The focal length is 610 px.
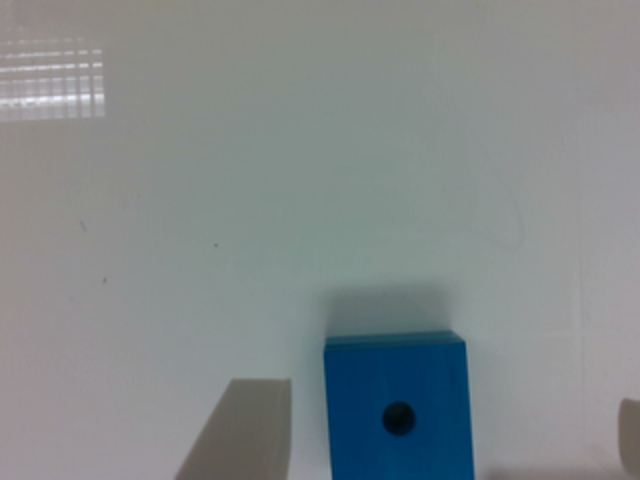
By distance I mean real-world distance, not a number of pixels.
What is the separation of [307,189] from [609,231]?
740 mm

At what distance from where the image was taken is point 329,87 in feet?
4.911

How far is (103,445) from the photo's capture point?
153.4 cm

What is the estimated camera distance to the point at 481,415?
1516 mm

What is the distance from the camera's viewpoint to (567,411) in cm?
151.5

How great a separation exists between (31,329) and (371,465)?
2.906 ft

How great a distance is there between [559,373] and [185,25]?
4.075 feet

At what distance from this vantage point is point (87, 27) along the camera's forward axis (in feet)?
4.905

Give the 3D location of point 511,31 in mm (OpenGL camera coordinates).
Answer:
(456, 500, -1486)

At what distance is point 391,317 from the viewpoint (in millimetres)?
1511

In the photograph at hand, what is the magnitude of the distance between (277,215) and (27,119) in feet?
2.134

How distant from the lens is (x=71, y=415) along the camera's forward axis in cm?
153.1

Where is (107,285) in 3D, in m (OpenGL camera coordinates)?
(-0.528, -0.114, -1.520)

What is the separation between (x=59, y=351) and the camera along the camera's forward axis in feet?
5.006

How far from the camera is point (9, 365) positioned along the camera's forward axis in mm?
1525

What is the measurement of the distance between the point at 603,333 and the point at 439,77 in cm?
74.0

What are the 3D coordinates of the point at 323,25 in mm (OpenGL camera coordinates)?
(4, 517, -1489)

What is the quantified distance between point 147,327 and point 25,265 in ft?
1.095
